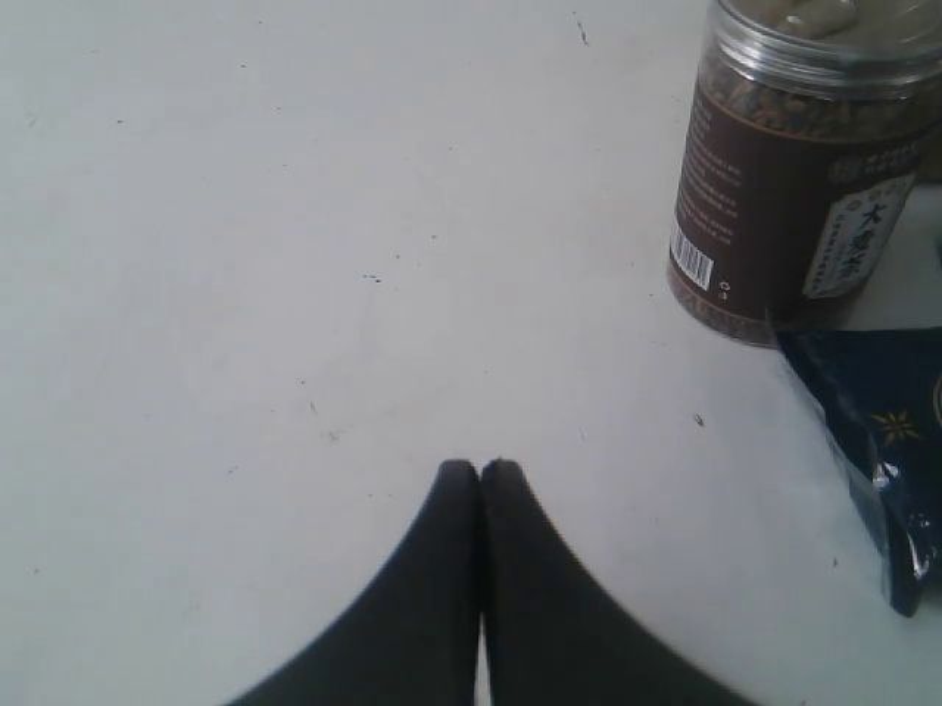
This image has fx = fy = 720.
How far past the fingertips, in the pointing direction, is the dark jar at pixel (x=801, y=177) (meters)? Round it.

0.12 m

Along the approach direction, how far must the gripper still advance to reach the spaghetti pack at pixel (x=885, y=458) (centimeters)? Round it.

8 cm

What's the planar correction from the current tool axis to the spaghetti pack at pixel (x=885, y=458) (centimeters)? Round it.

12 cm right; 4 cm down

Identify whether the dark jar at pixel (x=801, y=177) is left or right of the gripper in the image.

right

